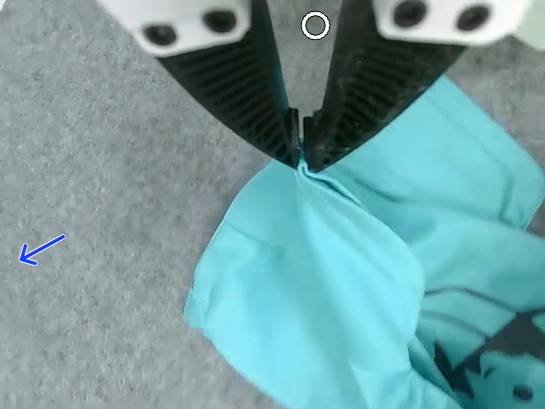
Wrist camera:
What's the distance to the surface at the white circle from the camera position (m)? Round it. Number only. 0.29
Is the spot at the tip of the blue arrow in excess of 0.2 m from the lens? Yes.
